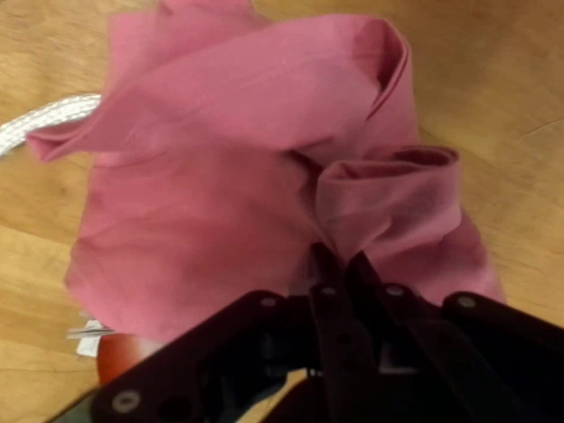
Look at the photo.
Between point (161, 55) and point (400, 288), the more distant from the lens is point (161, 55).
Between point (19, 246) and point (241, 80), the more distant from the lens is point (19, 246).
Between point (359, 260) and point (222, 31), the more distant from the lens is point (222, 31).
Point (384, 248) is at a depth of 16.8 centimetres.
